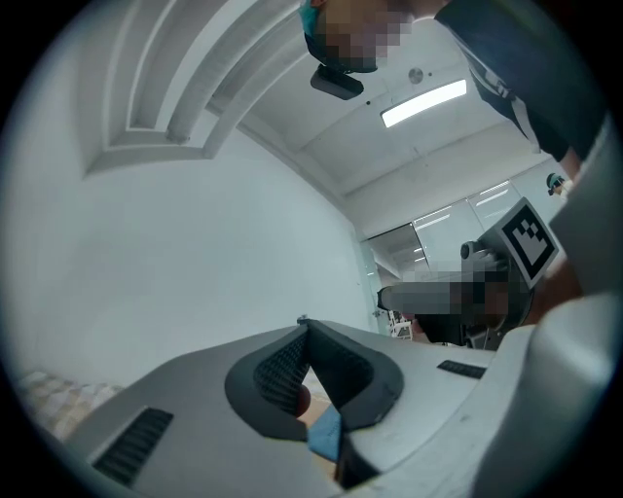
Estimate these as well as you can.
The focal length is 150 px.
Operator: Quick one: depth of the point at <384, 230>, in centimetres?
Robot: Roughly 285.7 centimetres.
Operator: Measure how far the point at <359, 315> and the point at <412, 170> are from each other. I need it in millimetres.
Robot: It comes to 3129 millimetres.
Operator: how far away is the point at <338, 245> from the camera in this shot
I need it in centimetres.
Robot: That's 175.4 centimetres.
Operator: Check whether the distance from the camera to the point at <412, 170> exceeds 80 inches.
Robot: yep
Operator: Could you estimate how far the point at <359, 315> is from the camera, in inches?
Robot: It's roughly 61.7 inches from the lens.
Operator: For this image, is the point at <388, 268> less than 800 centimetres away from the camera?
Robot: yep
